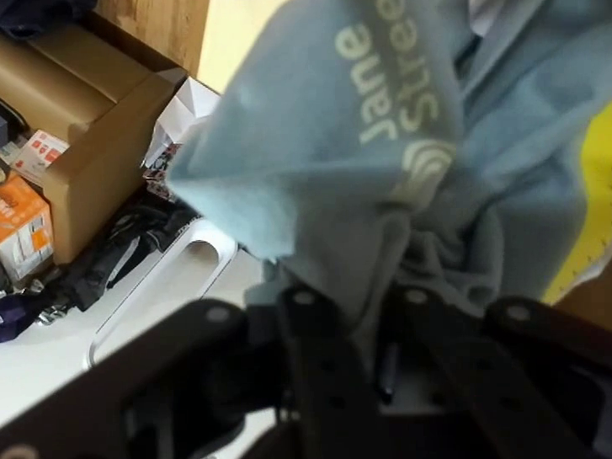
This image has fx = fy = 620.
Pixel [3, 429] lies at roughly 9 centimeters from the camera.
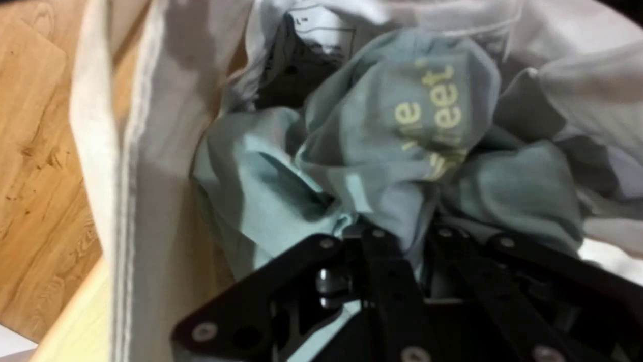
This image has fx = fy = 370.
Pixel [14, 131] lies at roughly 95 centimeters from the camera.
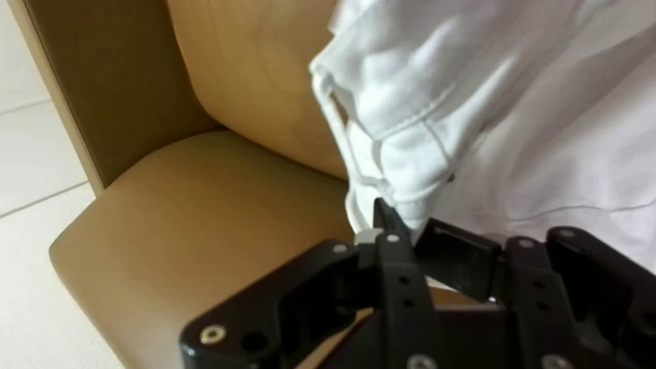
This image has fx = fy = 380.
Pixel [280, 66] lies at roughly 64 centimeters from the camera.
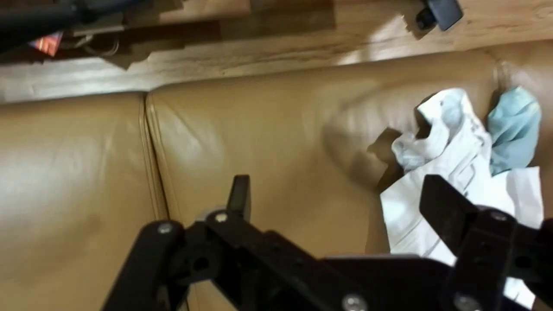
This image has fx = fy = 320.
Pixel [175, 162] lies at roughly 46 centimeters from the camera.
